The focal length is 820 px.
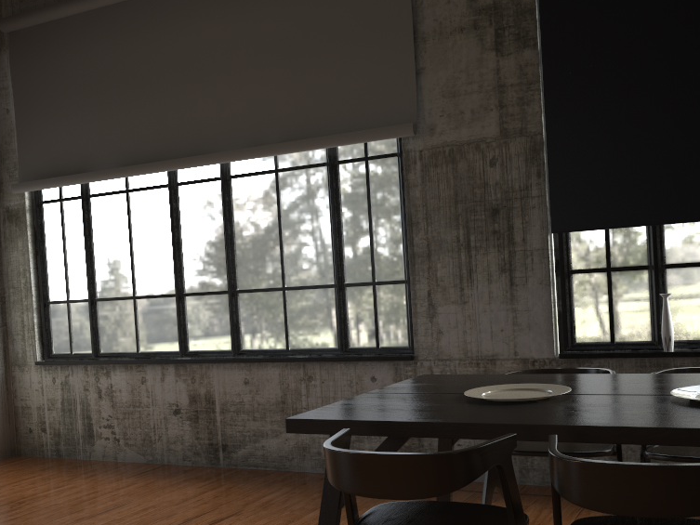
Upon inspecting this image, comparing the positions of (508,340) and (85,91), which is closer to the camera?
(508,340)

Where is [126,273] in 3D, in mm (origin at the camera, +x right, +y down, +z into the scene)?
(-2176, 113, 8135)

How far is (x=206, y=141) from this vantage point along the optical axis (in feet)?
24.5

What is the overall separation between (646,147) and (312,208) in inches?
110

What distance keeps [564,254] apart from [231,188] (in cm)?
309

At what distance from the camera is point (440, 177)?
646 cm

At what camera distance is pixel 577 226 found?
235 inches

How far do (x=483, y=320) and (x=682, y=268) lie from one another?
1488 millimetres

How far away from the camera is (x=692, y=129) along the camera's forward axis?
560 cm

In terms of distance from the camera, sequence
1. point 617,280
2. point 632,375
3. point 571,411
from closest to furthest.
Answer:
point 571,411, point 632,375, point 617,280

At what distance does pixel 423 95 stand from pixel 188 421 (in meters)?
3.67

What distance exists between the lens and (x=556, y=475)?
2.74 m

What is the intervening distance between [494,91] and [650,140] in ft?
4.00

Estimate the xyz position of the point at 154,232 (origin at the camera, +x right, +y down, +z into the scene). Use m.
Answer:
(-1.86, -0.28, 7.97)

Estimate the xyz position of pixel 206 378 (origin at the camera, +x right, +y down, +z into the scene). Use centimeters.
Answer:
(-131, 107, 756)

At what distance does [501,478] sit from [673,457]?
1581 millimetres

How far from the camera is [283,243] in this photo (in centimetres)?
727

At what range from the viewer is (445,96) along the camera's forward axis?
6435 millimetres

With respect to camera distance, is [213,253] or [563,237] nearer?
[563,237]

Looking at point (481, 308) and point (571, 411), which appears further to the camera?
point (481, 308)

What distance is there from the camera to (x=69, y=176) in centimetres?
814

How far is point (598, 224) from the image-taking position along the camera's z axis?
19.4ft

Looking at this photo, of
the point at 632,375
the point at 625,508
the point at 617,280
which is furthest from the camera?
the point at 617,280
